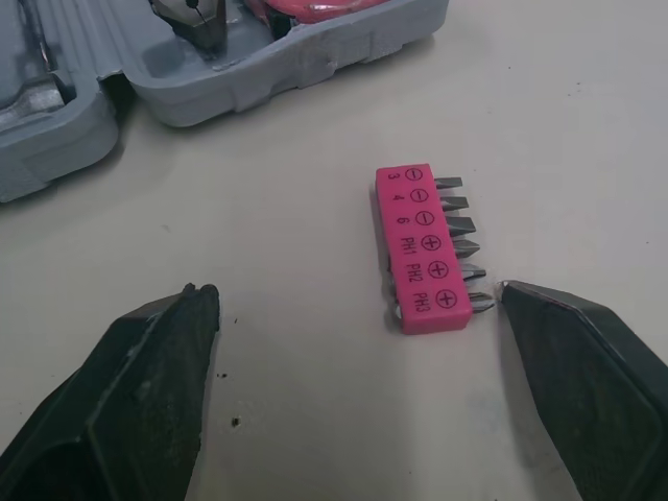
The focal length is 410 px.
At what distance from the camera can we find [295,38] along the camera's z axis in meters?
0.127

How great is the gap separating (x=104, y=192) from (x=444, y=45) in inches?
5.20

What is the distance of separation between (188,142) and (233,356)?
7.6 centimetres

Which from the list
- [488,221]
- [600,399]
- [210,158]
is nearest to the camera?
[600,399]

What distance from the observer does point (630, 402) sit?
58 millimetres

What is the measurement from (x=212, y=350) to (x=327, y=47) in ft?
0.329

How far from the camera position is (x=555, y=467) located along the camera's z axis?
0.270ft

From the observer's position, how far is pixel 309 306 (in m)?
0.101

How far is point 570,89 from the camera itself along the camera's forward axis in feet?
0.463

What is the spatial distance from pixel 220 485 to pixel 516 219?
9.6cm

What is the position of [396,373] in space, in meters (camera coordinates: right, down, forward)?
(0.014, 0.028, 0.093)

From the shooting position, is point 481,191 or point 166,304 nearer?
point 166,304

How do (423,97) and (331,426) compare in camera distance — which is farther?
(423,97)

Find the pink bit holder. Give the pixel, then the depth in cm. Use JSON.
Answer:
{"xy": [419, 252], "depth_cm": 10.0}

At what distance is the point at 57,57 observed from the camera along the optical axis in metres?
0.139

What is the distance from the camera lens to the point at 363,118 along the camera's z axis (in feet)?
0.449

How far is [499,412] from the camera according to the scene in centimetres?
8.8

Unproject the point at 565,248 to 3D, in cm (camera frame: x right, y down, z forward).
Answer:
(6.0, -0.1, 10.5)
